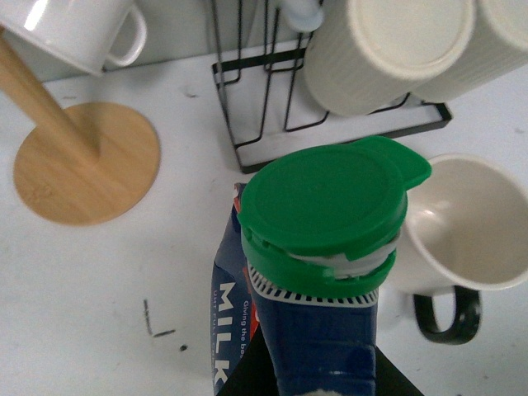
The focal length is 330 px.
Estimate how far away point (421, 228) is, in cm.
29.4
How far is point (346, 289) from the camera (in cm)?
5.9
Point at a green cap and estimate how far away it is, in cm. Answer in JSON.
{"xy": [326, 199], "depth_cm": 6.3}
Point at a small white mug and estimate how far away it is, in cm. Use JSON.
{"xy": [75, 28], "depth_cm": 18.9}
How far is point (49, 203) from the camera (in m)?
0.276
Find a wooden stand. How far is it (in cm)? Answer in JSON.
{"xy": [87, 169], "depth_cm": 28.9}
